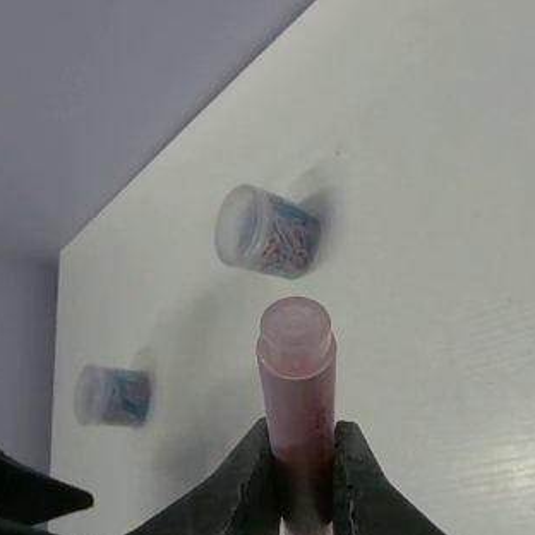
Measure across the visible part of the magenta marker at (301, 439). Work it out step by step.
Real span ≈ 1.1 cm
Opposite edges: (271, 439), (333, 439)
Apparent span = 333 - 271 = 62 px
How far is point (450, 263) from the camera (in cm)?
39.4
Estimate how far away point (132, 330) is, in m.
0.716
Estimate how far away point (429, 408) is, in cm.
39.1
